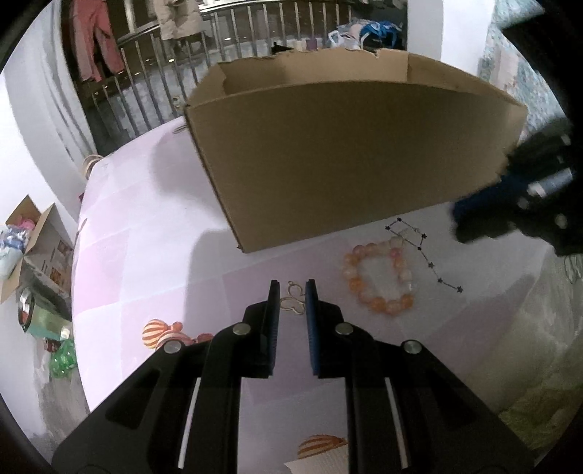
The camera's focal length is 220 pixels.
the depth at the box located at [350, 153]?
Roughly 4.3 inches
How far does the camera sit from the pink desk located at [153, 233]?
Roughly 7.4 inches
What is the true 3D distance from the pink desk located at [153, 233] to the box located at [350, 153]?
Roughly 7.4 inches
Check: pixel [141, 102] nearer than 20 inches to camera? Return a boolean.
False
